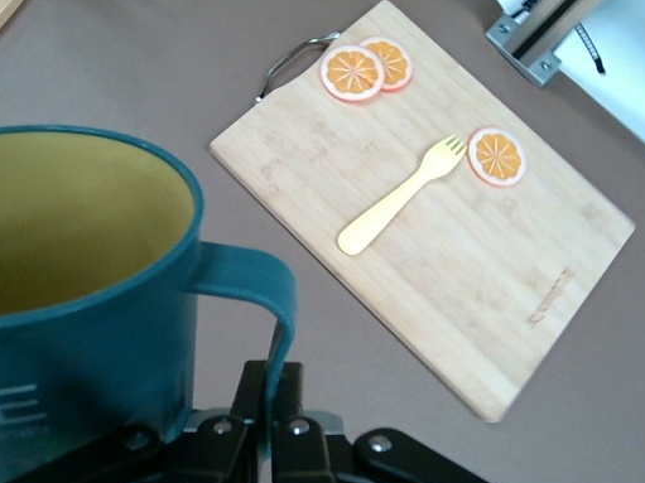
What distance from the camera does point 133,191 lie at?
132mm

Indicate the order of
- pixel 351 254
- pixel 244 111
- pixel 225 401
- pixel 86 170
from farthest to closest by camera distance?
1. pixel 244 111
2. pixel 351 254
3. pixel 225 401
4. pixel 86 170

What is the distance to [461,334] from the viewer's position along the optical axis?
41.3 centimetres

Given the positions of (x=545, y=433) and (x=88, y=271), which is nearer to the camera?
(x=88, y=271)

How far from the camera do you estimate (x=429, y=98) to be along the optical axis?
46.1cm

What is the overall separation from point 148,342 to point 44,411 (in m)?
0.023

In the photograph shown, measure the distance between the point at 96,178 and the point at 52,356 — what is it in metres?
0.059

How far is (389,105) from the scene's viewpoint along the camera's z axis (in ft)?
1.477

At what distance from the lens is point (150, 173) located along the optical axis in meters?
0.128

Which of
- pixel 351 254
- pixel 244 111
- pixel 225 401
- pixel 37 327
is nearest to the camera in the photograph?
pixel 37 327

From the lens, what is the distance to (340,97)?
43.8cm

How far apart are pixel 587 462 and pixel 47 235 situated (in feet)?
1.501

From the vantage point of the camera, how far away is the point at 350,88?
440 mm

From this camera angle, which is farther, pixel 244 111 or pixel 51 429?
pixel 244 111

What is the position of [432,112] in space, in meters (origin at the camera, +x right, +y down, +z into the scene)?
(0.102, -0.121, 0.458)

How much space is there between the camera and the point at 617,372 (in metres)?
0.450

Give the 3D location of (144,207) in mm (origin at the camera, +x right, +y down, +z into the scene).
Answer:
(-49, -9, 133)

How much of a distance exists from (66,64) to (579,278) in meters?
0.495

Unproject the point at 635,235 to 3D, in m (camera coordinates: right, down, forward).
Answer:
(0.307, -0.007, 0.490)

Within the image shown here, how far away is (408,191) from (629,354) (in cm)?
25.3

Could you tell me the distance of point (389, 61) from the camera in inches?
17.96

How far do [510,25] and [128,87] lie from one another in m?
0.389

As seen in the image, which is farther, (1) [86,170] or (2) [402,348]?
(2) [402,348]
